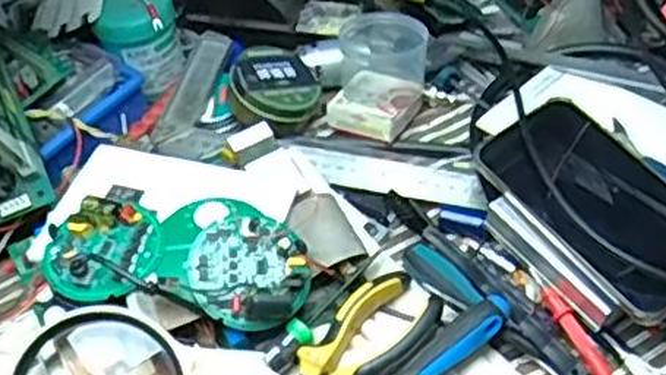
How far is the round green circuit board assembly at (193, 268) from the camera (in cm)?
50.0
